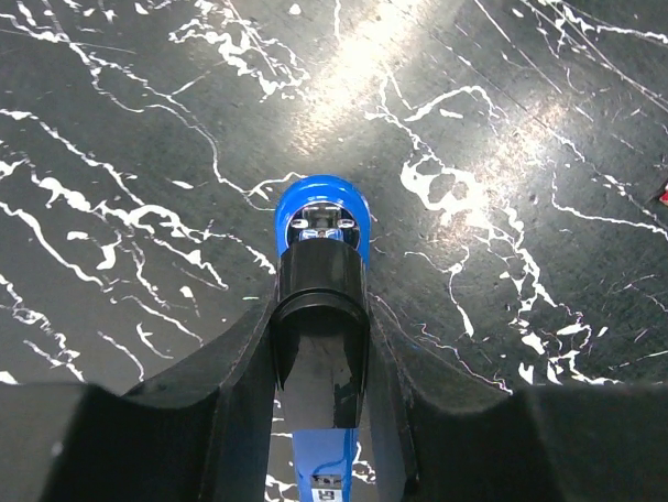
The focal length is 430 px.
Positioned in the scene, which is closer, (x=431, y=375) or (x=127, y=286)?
(x=431, y=375)

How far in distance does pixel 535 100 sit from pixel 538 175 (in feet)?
0.12

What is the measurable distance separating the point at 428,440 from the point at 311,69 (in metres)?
0.19

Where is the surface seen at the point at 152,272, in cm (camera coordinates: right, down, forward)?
(-10.1, 1.2, 23.8)

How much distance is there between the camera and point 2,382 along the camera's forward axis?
0.26m

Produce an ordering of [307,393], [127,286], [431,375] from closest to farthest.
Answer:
[431,375]
[307,393]
[127,286]

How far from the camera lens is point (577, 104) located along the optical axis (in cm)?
20.6

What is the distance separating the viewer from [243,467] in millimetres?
88

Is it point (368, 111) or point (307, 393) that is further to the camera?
point (368, 111)

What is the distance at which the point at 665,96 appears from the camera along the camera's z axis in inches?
7.98

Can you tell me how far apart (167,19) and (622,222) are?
0.25 meters

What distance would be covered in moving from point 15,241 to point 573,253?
0.999 feet

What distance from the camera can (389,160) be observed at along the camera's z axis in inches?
8.54

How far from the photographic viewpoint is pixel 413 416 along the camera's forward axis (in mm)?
71

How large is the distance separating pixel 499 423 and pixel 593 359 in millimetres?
231

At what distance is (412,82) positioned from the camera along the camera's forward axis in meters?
0.21

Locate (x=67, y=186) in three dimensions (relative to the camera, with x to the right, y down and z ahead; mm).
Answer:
(-145, -35, 230)

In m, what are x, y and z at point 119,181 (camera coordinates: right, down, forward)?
(-0.115, -0.037, 0.228)

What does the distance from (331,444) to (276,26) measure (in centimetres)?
18.6

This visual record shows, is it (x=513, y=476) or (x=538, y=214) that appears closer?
(x=513, y=476)

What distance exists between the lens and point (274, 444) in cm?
25.9

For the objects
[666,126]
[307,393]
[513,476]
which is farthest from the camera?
[666,126]

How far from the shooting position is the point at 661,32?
0.20m
